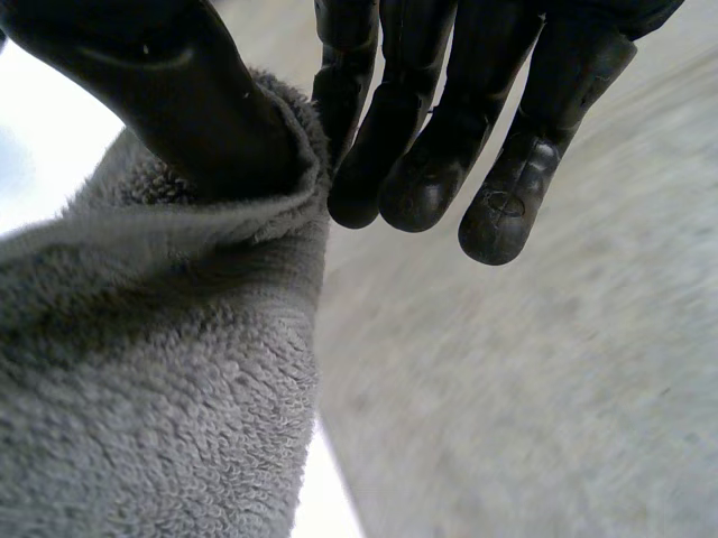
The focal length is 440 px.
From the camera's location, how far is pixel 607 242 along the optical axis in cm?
57.0

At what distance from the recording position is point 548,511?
561mm

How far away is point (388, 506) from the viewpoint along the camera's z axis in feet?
2.07

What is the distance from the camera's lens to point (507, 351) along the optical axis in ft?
1.96

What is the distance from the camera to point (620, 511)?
21.07 inches

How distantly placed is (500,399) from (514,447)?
6.4 cm

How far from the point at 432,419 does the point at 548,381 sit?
6.47 inches

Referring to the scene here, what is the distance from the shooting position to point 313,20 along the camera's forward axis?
755 millimetres

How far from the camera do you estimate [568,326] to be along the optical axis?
576 millimetres

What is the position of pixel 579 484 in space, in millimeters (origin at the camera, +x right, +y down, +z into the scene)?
(283, 278, 553)

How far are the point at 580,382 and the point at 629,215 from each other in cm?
22.4

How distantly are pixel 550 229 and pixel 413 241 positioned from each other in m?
0.19

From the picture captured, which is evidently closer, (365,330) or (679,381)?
(679,381)

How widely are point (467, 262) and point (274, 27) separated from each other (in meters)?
0.54

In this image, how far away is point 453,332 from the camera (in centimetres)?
62.5

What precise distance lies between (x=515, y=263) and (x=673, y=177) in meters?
0.22

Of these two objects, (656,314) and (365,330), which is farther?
(365,330)

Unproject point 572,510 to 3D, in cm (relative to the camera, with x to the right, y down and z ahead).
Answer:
(27.5, 31.0, 55.2)

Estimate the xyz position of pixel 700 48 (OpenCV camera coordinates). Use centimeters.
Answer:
(43.9, -27.6, 55.7)

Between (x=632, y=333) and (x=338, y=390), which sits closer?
(x=632, y=333)

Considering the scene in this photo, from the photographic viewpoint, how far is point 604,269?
1.864 ft
